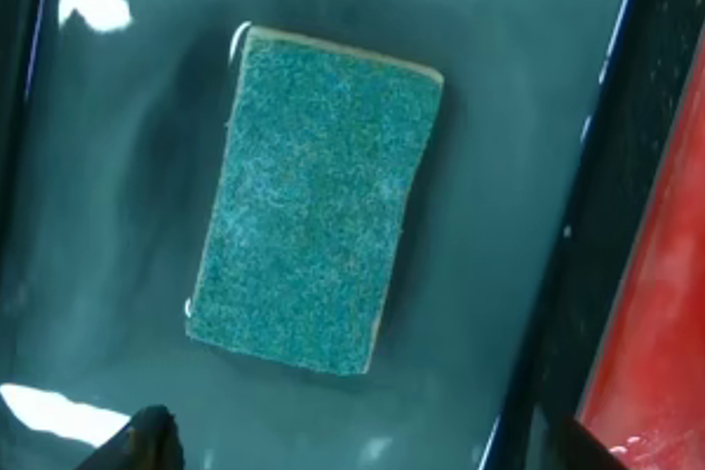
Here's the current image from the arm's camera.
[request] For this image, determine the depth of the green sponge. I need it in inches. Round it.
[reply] 8 inches
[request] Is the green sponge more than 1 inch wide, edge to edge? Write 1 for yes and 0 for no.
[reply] 1
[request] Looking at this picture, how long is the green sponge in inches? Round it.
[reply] 4 inches
